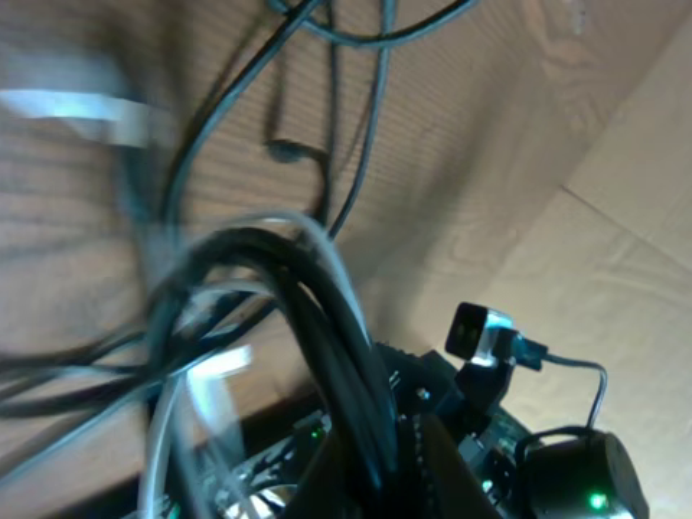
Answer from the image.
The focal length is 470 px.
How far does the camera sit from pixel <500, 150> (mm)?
452 millimeters
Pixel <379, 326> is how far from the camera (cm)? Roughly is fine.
53 centimeters
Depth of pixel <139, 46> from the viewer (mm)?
145 millimeters
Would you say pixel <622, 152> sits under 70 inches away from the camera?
Yes
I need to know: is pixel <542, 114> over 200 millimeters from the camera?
Yes
